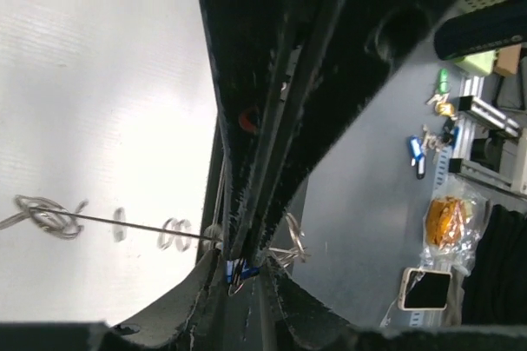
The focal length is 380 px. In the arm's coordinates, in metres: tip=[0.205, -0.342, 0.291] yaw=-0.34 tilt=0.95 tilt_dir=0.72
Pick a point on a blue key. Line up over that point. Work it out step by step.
Blue key: at (239, 272)
Spot straight below the gripper: (92, 210)
Error right in the picture ≈ -0.016 m (as if seen from straight overhead; perspective puts the point's pixel right of the landing spot)
Error up in the picture ≈ 0.002 m
Picture right, in the arm's axes = (cos(yaw), sin(yaw)) = (cos(-0.34), sin(-0.34)) = (0.943, -0.333)
Picture up, in the arm's axes = (-sin(yaw), cos(yaw)) = (0.333, 0.943)
Move = error right × picture right + error up × picture up = -0.016 × (0.943, -0.333) + 0.002 × (0.333, 0.943) = (-0.014, 0.007) m
Goal = tip + move = (0.205, -0.342) + (-0.014, 0.007) = (0.191, -0.335) m
Distance to move = √((-0.014)² + 0.007²) = 0.016 m
Lined up to begin with (within 0.02 m)? 0.016 < 0.02, so yes
